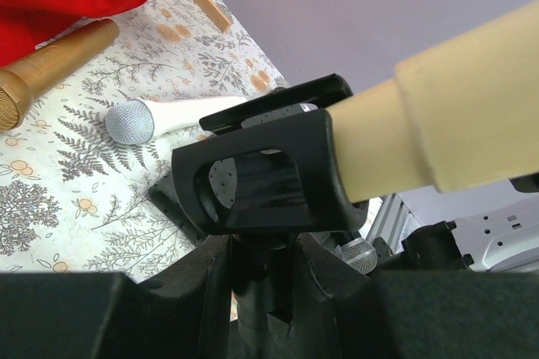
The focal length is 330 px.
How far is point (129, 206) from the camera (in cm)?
31.9
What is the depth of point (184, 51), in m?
0.521
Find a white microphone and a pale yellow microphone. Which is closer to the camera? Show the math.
White microphone: at (139, 119), depth ≈ 32.5 cm
Pale yellow microphone: at (477, 119), depth ≈ 5.9 cm
Compare the depths: 5.9 < 32.5
Closer to the camera: pale yellow microphone
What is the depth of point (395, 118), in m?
0.066
